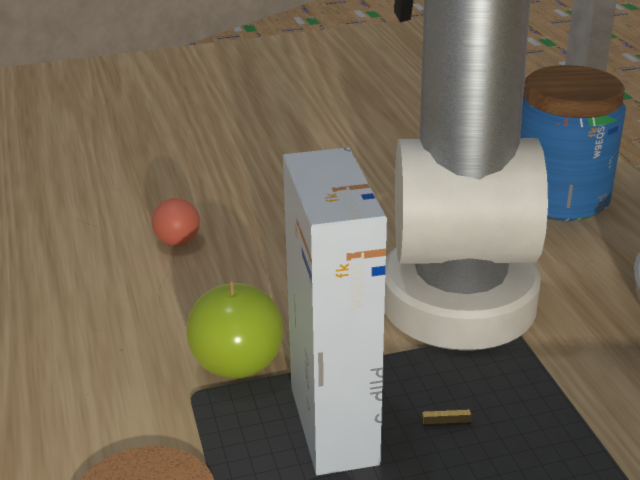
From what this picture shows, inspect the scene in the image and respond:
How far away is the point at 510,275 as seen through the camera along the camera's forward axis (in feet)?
2.342

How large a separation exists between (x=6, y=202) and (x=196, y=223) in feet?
0.664

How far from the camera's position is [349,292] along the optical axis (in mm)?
527

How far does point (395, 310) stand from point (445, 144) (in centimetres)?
13.3

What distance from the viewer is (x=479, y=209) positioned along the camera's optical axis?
650mm

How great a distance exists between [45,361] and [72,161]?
315mm

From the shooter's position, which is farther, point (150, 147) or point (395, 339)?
point (150, 147)

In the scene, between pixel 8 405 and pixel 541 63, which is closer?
pixel 8 405

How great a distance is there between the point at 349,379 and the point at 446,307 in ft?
0.477

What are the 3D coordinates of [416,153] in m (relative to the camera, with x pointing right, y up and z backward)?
(0.066, 0.059, -0.662)

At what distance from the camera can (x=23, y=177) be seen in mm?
932

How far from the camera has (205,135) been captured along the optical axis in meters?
1.005

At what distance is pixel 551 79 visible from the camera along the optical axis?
2.723ft

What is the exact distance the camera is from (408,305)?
69.2cm

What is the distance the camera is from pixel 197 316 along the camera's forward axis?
0.649 m

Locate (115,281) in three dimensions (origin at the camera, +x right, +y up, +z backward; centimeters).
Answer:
(-16.4, -3.3, -78.0)

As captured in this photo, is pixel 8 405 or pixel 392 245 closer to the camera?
pixel 8 405
